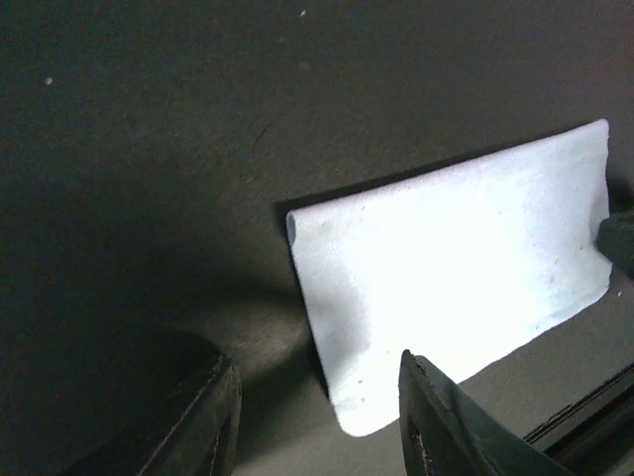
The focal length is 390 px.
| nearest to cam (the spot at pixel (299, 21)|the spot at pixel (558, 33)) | The spot at pixel (299, 21) |
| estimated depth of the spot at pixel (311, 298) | 4.1 inches |
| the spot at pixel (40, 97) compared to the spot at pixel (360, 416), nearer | The spot at pixel (40, 97) |
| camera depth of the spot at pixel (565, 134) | 5.7 inches |
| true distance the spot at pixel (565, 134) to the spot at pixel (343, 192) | 3.8 inches |
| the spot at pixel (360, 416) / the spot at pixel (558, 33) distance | 5.9 inches |
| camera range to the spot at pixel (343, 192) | 4.2 inches |
